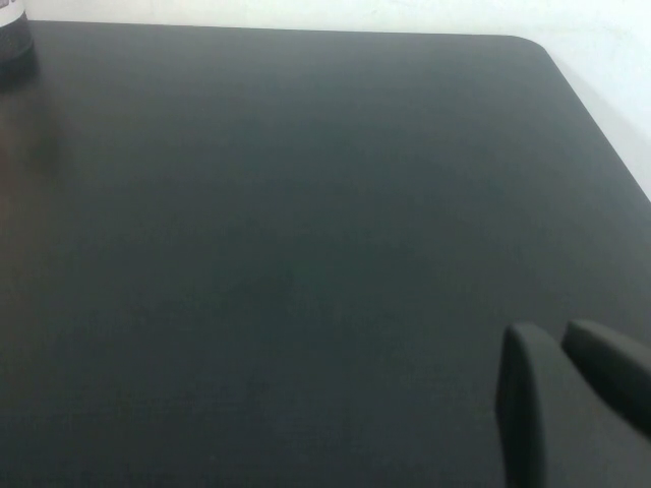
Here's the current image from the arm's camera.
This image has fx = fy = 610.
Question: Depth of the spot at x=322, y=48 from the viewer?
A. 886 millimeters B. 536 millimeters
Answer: B

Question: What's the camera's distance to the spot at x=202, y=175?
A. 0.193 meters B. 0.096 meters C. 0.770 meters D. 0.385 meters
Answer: D

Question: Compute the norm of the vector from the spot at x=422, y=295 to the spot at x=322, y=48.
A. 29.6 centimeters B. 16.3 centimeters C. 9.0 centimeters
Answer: A

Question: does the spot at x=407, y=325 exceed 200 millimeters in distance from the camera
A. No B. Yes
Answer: B

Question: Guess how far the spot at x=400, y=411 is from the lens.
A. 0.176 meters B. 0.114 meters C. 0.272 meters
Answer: C

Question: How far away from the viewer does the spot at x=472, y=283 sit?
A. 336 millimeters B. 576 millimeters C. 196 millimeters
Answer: A

